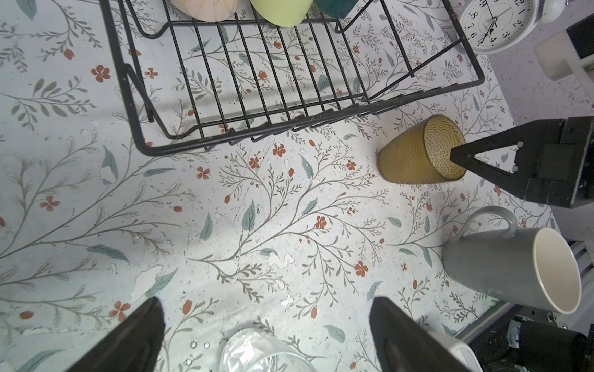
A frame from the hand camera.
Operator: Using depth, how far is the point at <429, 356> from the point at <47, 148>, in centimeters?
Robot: 29 cm
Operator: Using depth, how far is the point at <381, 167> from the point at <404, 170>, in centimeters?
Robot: 4 cm
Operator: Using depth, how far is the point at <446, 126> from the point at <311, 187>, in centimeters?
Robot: 17 cm
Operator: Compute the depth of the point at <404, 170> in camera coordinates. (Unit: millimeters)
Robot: 305 mm
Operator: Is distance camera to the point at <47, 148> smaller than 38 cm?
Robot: yes
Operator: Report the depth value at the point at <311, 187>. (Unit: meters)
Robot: 0.29 m
